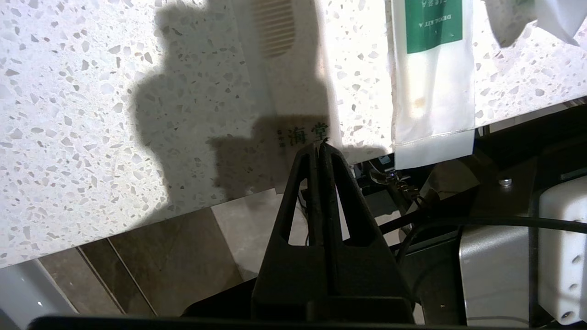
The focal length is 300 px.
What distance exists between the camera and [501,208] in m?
0.216

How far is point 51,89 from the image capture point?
130 millimetres

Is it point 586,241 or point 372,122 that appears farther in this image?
point 586,241

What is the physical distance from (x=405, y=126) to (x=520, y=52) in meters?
0.066

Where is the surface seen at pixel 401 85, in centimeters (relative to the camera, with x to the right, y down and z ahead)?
(5.1, -3.9, 13.9)

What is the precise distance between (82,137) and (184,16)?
0.073 metres

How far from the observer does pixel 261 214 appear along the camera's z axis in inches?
47.52

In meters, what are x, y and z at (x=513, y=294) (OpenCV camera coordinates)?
(0.165, 0.093, 0.220)

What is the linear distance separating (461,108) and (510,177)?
0.446 ft

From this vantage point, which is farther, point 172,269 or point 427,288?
point 172,269

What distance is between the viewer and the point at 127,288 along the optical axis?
21.44 inches

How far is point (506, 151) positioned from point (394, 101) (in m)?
0.220

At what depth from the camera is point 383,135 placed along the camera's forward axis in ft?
0.506

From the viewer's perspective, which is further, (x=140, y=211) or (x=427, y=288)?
(x=427, y=288)

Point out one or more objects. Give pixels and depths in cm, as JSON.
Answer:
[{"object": "comb", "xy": [277, 27], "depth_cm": 12.8}]

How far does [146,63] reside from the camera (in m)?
0.130

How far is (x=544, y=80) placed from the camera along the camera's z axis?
15.1 centimetres

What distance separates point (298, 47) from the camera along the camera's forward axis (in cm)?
13.1
